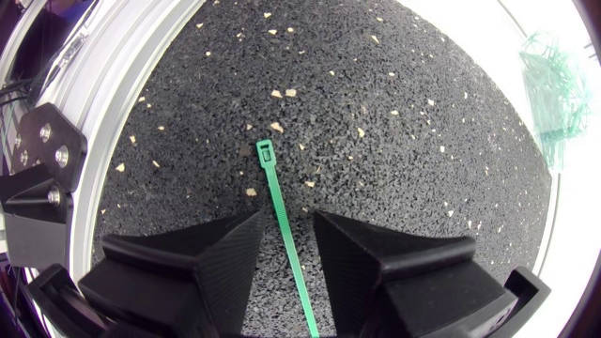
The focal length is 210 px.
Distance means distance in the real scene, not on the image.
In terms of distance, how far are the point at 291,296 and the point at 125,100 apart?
165 mm

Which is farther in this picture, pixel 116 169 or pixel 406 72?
pixel 406 72

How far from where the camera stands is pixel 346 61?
12.9cm

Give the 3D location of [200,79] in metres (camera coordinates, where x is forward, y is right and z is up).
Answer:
(0.119, -0.057, 0.050)

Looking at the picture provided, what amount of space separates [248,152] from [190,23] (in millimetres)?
111

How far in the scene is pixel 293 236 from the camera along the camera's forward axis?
11.5 cm

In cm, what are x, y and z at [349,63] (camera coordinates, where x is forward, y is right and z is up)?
(12.9, 3.9, 6.3)

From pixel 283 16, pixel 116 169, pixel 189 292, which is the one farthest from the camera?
pixel 283 16

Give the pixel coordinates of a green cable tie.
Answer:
(277,192)

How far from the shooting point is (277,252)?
11.4 centimetres

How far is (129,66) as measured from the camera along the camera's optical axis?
94mm

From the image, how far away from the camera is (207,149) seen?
116 mm

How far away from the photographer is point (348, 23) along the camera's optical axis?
13.3cm

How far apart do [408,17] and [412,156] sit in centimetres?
12.9

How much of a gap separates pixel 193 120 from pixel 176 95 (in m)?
0.023

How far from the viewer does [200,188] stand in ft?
0.372

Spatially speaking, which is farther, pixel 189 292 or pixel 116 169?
pixel 116 169

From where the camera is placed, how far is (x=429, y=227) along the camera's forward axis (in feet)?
0.405
